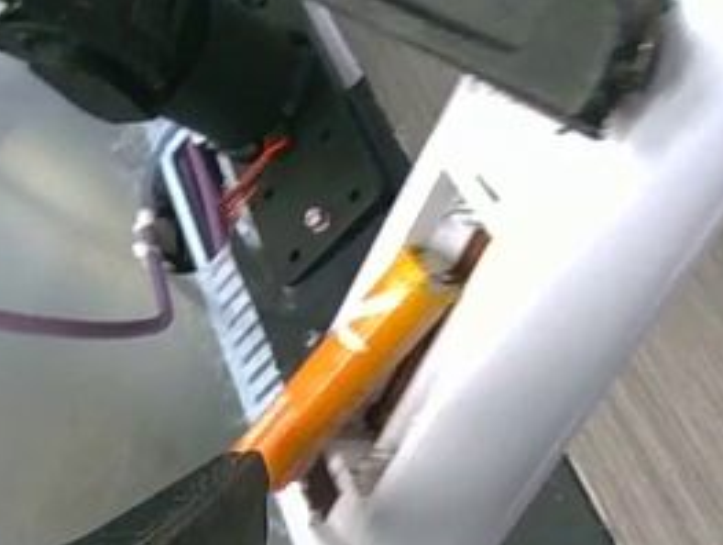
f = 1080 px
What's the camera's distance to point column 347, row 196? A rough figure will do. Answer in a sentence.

It's 47 cm away.

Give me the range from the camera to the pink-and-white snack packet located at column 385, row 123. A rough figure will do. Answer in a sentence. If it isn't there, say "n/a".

n/a

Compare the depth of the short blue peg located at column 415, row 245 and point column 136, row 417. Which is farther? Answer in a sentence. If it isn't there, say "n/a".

n/a

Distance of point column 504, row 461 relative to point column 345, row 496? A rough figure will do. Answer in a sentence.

It's about 3 cm.

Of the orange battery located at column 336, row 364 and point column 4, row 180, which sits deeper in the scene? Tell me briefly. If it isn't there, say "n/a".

Looks like point column 4, row 180.

